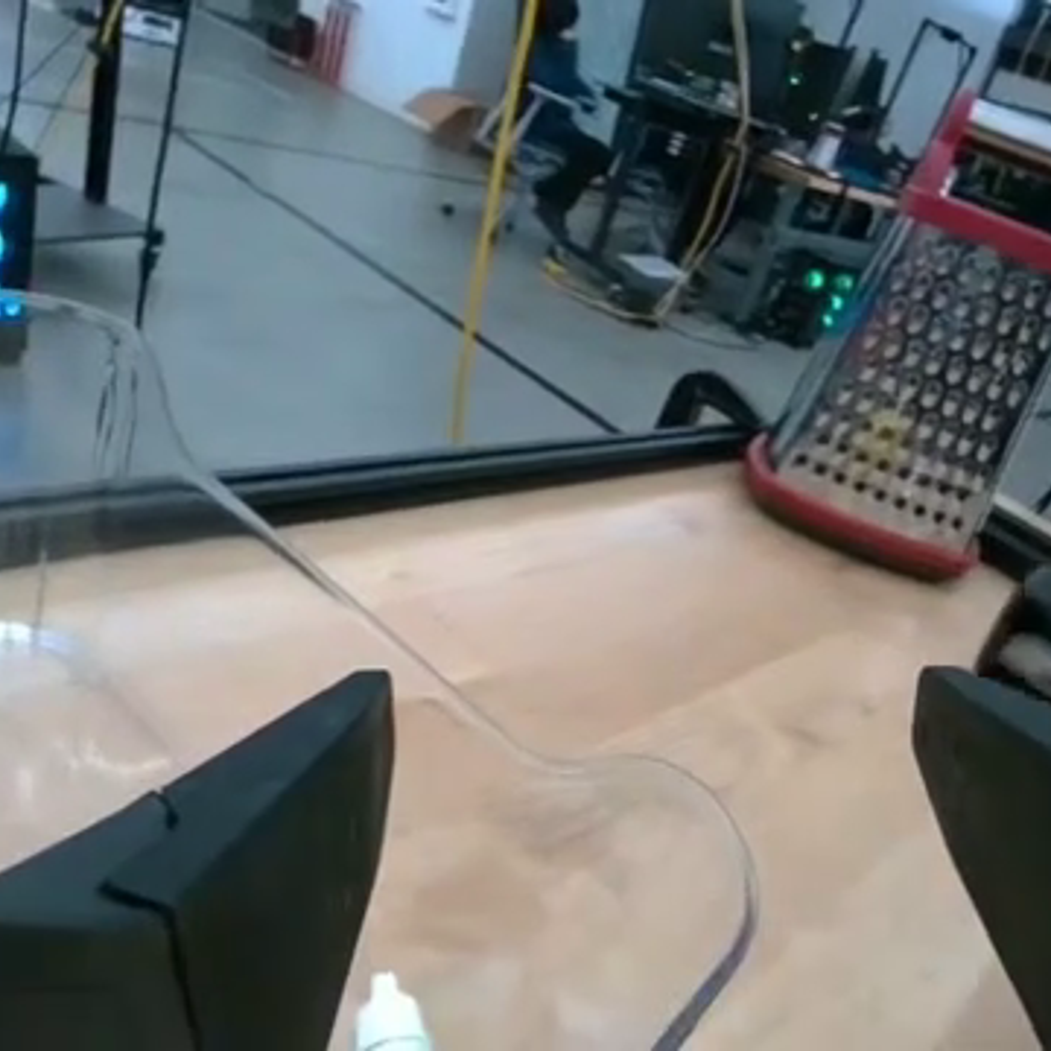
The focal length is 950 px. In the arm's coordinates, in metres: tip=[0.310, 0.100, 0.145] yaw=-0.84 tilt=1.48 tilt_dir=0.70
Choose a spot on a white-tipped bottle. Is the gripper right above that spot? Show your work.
White-tipped bottle: pixel (386, 1005)
Where the gripper would land: below the image
Error right in the image ≈ -0.002 m
Error up in the image ≈ 0.069 m
Image right, in the arm's axes = (cos(yaw), sin(yaw)) = (cos(-0.84), sin(-0.84)) = (0.667, -0.745)
Image up, in the arm's axes = (-sin(yaw), cos(yaw)) = (0.745, 0.667)
Move = error right * image right + error up * image up = -0.002 * (0.667, -0.745) + 0.069 * (0.745, 0.667) = (0.050, 0.048) m
Goal = tip + move = (0.310, 0.100) + (0.050, 0.048) = (0.360, 0.148) m
Distance to move = sqrt(0.050^2 + 0.048^2) = 0.069 m
Lined up (within 0.02 m)? 0.069 >= 0.02, so no
